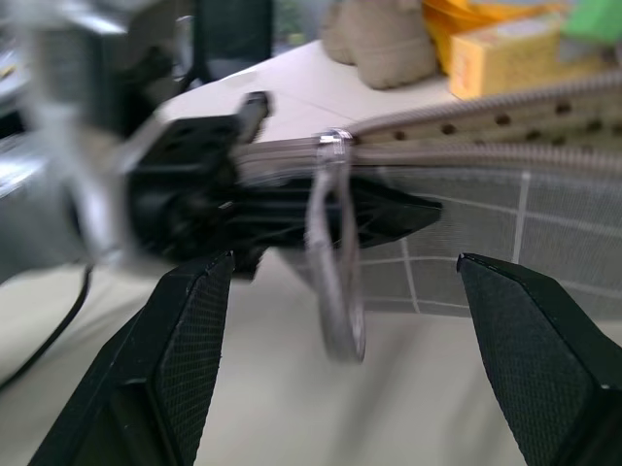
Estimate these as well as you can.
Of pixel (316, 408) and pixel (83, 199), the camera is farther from pixel (316, 408).
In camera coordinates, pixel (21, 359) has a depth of 0.233 m.
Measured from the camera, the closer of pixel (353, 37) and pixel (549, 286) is pixel (549, 286).
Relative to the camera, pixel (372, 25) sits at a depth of 0.451 m.
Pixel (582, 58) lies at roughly 0.407 m from the camera.
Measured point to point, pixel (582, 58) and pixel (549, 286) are 0.461 m apart.
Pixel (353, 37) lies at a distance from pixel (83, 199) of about 0.432 m.
